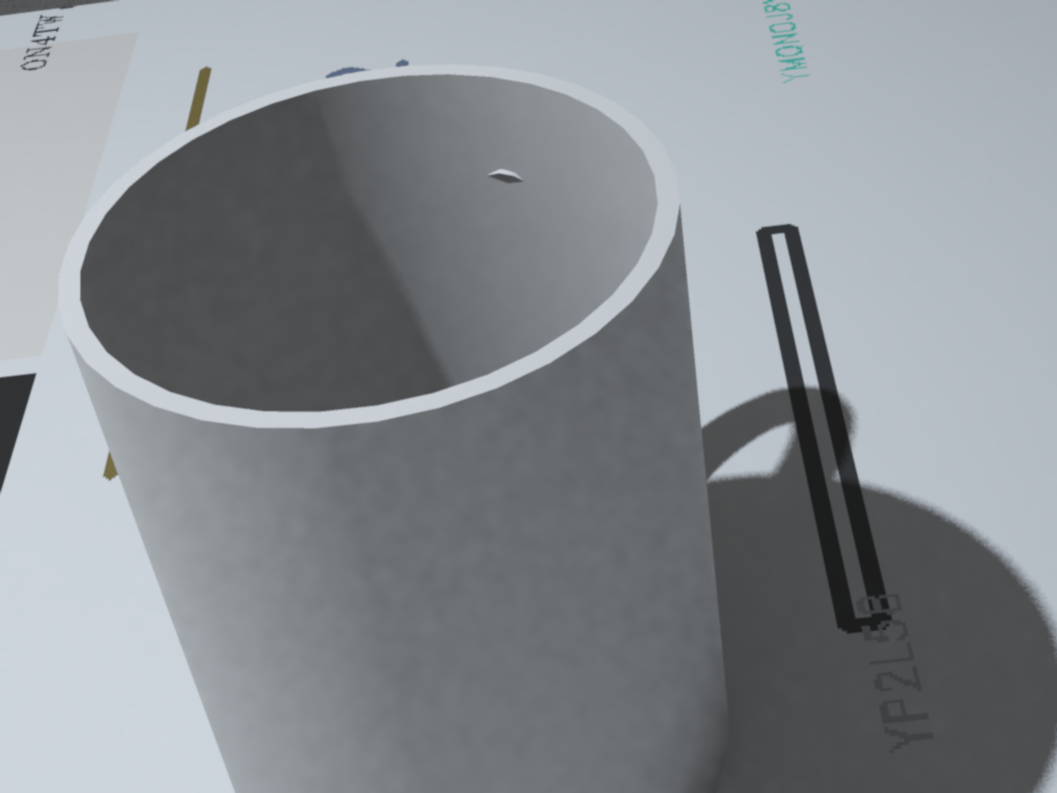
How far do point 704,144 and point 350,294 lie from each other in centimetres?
17.5

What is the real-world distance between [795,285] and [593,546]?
0.177 metres

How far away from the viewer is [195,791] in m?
0.320

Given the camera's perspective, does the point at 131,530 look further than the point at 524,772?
Yes

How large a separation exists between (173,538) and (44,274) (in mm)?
223

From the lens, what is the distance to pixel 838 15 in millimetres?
501

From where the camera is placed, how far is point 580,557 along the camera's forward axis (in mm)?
245

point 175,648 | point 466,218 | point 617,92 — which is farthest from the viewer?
point 617,92

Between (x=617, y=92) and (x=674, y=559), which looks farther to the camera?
(x=617, y=92)

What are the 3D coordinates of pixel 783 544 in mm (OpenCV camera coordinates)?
(48, 28, 348)

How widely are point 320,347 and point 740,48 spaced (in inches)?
8.73

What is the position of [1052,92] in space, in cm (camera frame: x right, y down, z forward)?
(13.1, -7.6, 45.7)

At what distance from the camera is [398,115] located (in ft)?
0.948

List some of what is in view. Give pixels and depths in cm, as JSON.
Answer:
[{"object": "mug", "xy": [444, 517], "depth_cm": 23.1}]

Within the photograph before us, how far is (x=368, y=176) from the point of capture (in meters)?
0.296

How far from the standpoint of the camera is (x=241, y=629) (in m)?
0.252

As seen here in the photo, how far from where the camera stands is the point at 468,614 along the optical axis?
0.243 metres

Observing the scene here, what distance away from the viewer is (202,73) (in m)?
0.524
